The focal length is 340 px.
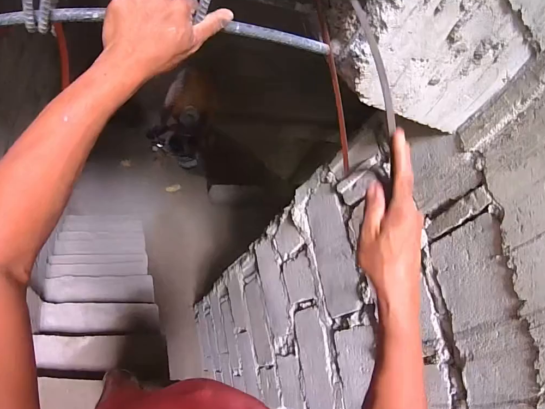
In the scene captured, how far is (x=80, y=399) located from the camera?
983 millimetres

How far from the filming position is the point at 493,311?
1.602 ft

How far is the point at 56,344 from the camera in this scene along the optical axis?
112.6 cm

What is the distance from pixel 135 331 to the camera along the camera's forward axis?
1460 millimetres

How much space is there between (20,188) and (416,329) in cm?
42.1

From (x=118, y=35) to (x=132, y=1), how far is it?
0.137ft

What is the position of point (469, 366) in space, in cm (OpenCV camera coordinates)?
(40.4, 29.5, 51.4)

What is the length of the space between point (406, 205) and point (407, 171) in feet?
0.113

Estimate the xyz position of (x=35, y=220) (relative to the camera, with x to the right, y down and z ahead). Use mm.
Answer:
(-196, 9, 227)

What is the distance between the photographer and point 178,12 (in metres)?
0.294

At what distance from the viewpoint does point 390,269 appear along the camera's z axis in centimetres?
33.1

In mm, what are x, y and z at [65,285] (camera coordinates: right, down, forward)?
(-1218, 468, 1660)

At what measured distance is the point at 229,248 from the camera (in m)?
3.252

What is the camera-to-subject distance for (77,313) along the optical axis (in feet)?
4.825

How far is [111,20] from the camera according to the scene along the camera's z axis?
277 millimetres
